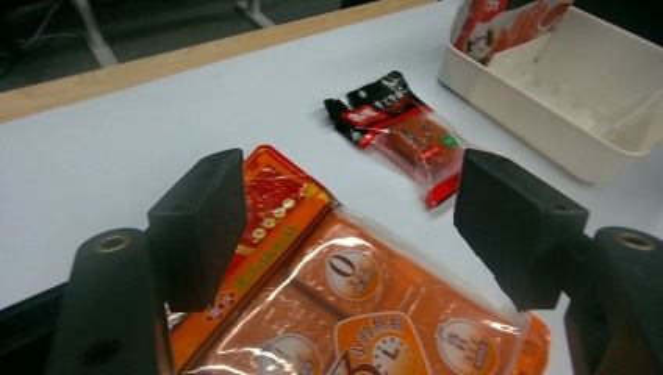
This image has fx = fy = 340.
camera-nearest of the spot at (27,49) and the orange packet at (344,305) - The orange packet at (344,305)
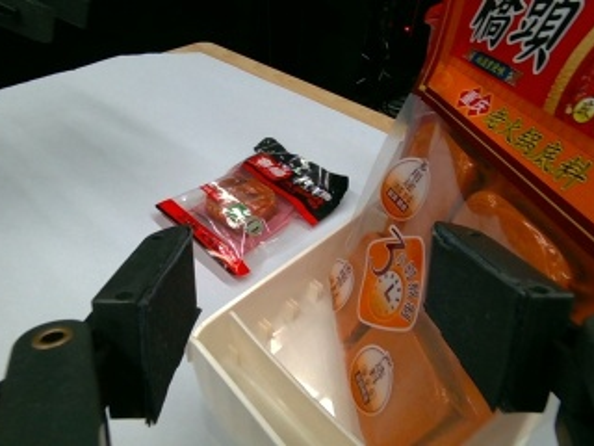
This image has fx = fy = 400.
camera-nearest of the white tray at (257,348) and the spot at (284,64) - The white tray at (257,348)
